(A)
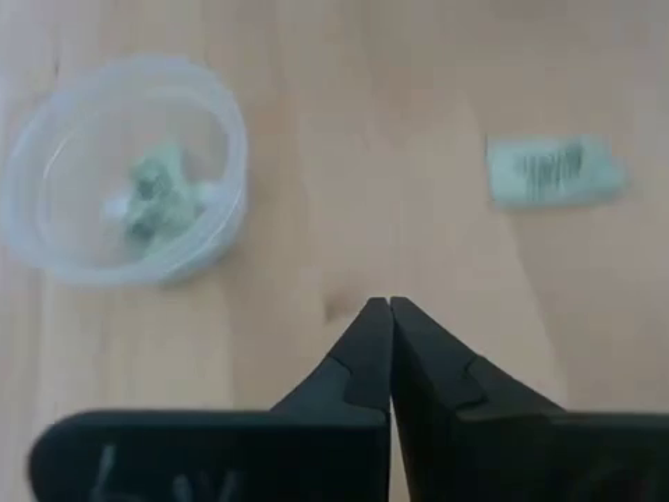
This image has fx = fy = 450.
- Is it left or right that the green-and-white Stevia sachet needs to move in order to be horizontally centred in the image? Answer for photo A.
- Left
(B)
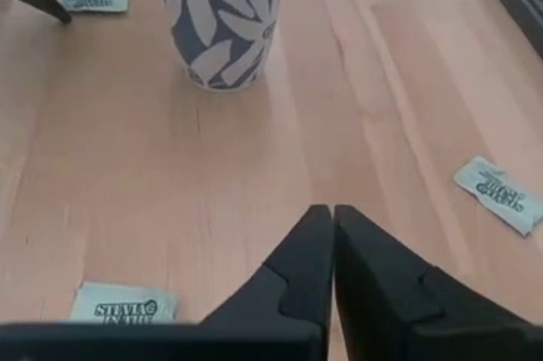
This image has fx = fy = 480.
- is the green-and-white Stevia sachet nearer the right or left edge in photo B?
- Right
